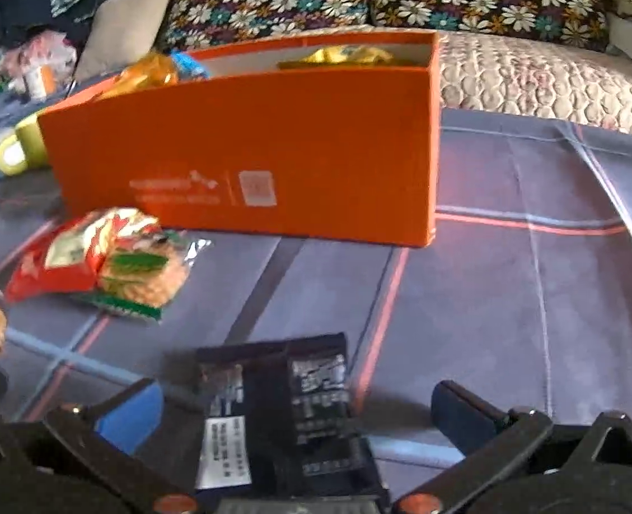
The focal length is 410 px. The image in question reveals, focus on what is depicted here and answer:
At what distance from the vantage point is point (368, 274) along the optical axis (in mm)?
218

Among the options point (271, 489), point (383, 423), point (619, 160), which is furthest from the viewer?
point (619, 160)

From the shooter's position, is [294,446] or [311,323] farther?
[311,323]

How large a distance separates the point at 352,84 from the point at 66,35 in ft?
5.626

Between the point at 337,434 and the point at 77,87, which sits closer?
the point at 337,434

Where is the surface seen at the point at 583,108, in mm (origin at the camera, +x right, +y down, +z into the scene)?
(502, -286, 633)

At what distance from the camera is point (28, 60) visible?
117.2cm

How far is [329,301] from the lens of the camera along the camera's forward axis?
0.205m

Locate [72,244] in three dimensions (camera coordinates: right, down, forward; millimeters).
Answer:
(-141, -9, 213)

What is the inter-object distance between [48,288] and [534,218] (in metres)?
0.300

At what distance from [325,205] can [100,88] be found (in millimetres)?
237

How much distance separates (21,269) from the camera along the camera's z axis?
0.704 feet

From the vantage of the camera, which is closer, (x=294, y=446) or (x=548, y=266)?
(x=294, y=446)

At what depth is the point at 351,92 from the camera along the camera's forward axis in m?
0.188

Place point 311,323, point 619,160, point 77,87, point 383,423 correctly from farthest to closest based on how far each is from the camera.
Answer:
point 77,87 → point 619,160 → point 311,323 → point 383,423

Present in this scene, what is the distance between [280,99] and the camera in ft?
0.652

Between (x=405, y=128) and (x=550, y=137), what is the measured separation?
25.4 cm

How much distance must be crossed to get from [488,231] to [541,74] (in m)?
0.632

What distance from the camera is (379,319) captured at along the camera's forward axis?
191 mm

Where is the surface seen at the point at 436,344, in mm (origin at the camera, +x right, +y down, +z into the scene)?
(53, 38, 175)

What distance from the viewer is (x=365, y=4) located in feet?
3.640

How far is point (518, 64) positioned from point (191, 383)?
31.75 inches

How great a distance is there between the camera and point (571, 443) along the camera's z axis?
72mm
